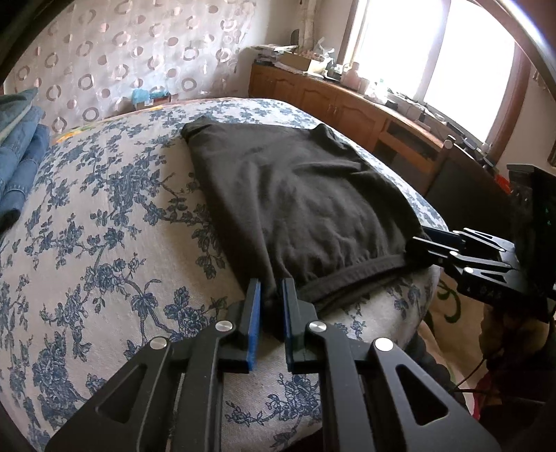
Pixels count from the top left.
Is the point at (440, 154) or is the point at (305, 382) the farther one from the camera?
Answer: the point at (440, 154)
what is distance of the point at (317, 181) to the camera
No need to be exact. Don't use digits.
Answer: two hundred fifteen millimetres
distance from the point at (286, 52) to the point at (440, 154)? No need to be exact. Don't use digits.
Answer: one thousand six hundred twenty-three millimetres
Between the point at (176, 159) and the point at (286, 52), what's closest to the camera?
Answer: the point at (176, 159)
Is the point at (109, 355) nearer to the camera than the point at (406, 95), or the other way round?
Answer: the point at (109, 355)
